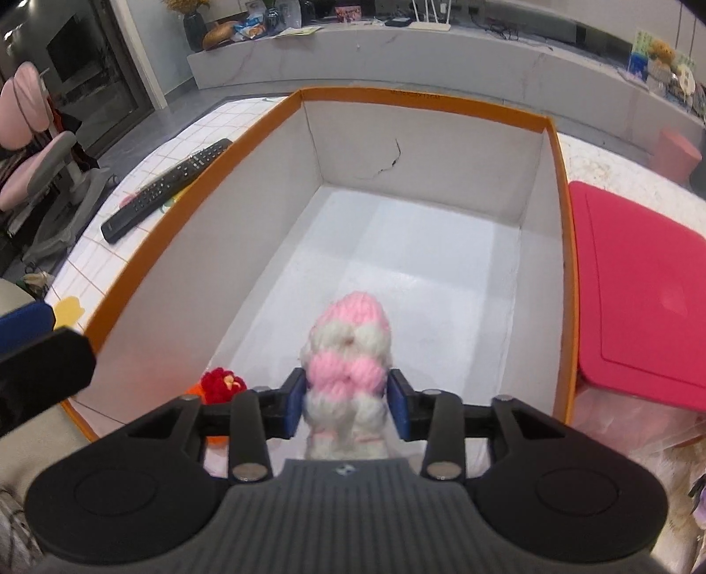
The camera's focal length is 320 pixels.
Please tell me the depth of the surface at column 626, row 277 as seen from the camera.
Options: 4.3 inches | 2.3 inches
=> 4.3 inches
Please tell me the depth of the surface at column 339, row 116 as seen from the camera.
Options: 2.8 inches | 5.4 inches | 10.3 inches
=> 10.3 inches
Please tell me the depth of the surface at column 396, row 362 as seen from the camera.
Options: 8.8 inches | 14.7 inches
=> 8.8 inches
